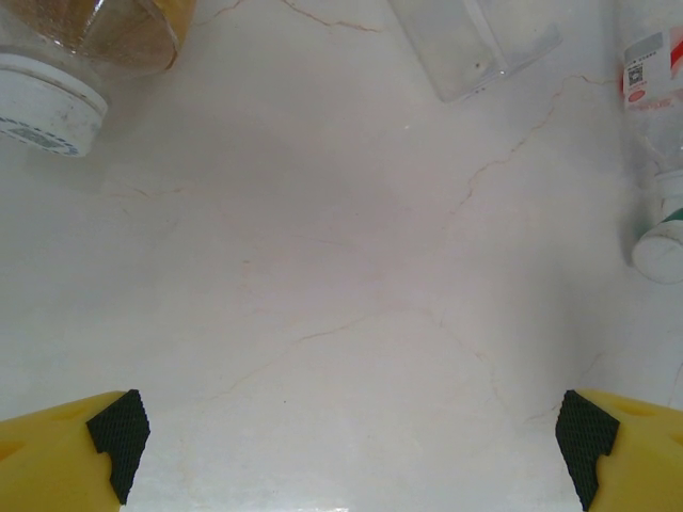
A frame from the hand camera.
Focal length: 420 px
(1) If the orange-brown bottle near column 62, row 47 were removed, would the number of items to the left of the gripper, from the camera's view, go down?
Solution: yes
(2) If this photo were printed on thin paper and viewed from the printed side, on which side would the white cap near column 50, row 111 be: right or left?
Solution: left
